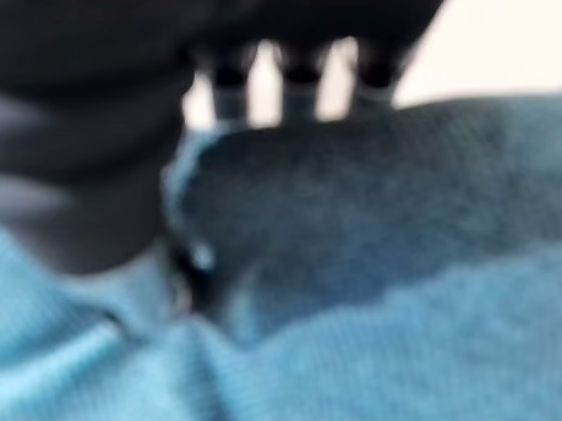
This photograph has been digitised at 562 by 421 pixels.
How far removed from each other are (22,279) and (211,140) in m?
0.06

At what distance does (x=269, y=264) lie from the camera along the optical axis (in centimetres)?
9.8

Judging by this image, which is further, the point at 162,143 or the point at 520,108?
the point at 520,108

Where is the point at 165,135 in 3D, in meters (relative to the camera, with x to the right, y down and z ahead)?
(-0.019, -0.012, 0.062)

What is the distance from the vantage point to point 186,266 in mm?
101

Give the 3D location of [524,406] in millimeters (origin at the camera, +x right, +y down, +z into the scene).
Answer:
(56, 45, 89)

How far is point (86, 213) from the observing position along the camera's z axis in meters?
0.06

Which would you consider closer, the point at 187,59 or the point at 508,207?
the point at 187,59

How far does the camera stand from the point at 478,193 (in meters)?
0.10

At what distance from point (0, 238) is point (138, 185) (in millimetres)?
63

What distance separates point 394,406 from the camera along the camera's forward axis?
0.09 metres

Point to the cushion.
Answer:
(448, 375)

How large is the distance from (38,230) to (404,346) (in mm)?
80

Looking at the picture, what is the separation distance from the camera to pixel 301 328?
0.09 meters

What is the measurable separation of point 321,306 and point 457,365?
34 mm

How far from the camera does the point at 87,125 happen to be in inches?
2.00

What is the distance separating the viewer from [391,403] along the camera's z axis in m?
0.09
